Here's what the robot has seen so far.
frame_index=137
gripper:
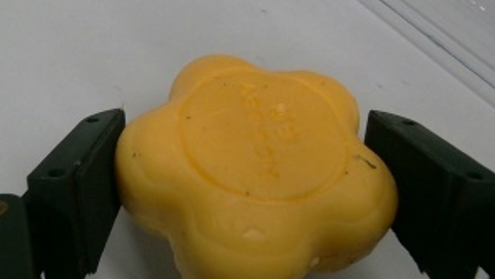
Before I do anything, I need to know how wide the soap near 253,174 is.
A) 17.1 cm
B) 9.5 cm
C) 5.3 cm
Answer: C
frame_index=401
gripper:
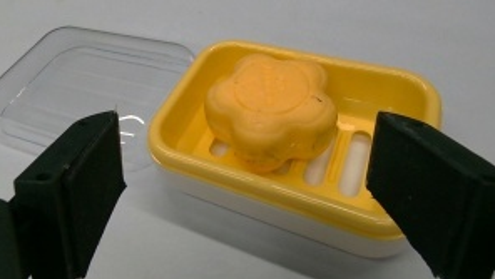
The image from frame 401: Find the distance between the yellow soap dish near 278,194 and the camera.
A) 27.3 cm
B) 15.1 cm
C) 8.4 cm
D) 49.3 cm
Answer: B
